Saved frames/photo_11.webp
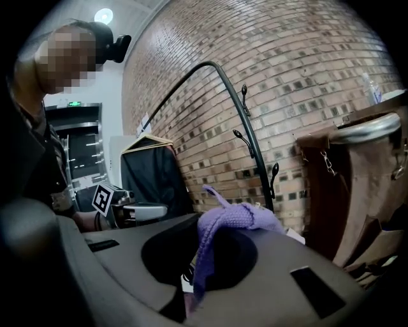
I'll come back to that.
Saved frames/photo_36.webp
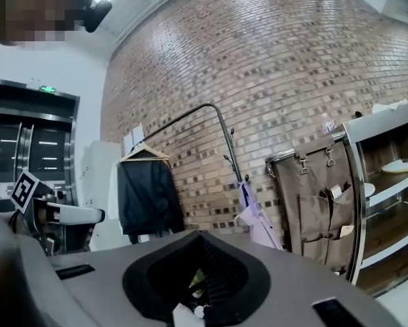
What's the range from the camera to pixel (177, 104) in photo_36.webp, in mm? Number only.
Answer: 1201
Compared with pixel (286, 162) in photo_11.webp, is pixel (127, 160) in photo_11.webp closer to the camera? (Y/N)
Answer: N.
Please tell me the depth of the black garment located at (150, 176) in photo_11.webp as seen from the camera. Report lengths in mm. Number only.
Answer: 718
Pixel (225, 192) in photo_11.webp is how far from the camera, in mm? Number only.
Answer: 647
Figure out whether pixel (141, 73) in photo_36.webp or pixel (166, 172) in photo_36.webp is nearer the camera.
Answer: pixel (166, 172) in photo_36.webp
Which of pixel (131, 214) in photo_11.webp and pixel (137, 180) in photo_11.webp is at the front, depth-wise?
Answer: pixel (131, 214) in photo_11.webp
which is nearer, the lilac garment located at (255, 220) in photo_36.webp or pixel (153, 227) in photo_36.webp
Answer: lilac garment located at (255, 220) in photo_36.webp
